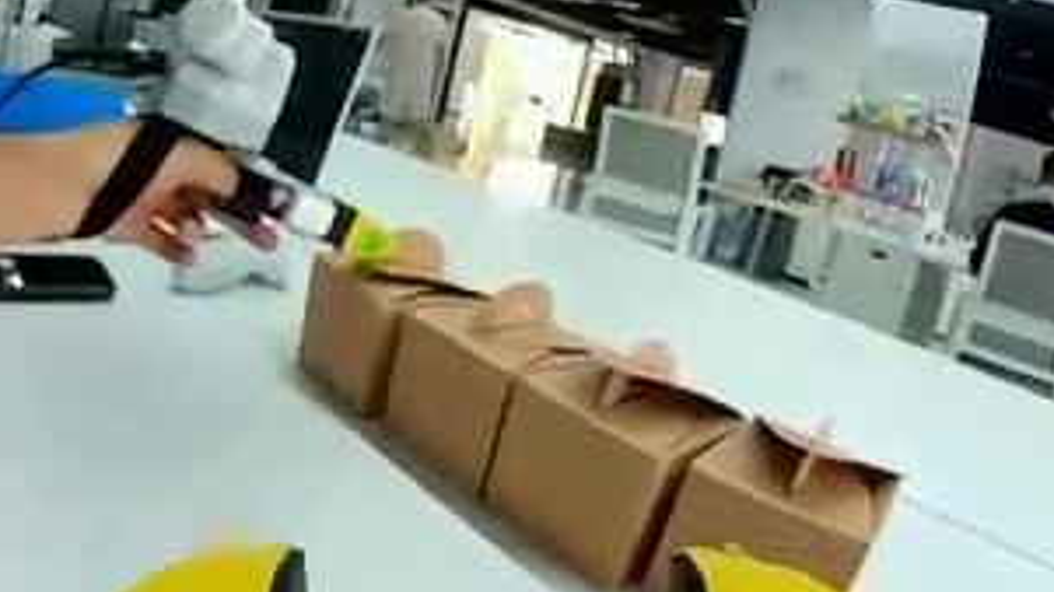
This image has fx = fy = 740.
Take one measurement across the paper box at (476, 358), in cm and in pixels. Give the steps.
Actual size ≈ 12.5 cm
Endpoints: (411, 447), (532, 284)
Size in pixels = √((532 − 411)² + (447 − 284)²) = 203 px
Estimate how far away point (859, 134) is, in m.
3.899
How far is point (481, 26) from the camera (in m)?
5.167
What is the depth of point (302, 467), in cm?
38.9
